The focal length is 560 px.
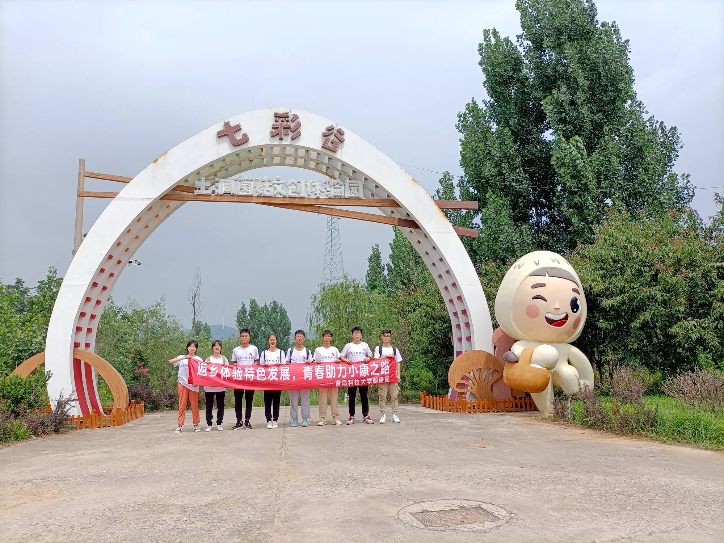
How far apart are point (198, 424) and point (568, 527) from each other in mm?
6942

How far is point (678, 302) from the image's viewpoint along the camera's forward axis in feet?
33.3

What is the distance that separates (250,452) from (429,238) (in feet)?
21.5

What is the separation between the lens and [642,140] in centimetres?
1641

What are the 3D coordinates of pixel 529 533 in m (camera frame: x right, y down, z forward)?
(1.09, 1.71, 3.65)

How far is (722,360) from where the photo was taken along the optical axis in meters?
9.94

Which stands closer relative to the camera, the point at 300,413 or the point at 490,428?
the point at 490,428

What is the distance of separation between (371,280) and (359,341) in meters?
24.3

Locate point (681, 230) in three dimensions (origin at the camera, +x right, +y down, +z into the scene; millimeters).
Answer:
(6507, -844, 11367)

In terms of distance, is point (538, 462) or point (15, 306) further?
point (15, 306)

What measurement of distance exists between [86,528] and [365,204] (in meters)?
8.78

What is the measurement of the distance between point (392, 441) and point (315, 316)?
12.4 m

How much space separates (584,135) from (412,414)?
10.5 meters

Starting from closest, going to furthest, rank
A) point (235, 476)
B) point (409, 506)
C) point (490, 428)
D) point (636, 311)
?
point (409, 506) → point (235, 476) → point (490, 428) → point (636, 311)

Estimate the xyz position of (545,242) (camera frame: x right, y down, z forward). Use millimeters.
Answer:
(5926, -940, 18000)

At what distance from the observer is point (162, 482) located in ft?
17.5

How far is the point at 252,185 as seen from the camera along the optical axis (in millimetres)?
11422

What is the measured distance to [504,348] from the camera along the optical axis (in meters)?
11.5

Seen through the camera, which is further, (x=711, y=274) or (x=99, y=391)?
(x=99, y=391)

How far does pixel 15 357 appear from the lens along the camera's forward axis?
12023 millimetres

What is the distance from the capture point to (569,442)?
7320 mm

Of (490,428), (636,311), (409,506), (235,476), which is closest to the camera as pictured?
(409,506)

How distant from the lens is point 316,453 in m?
6.71
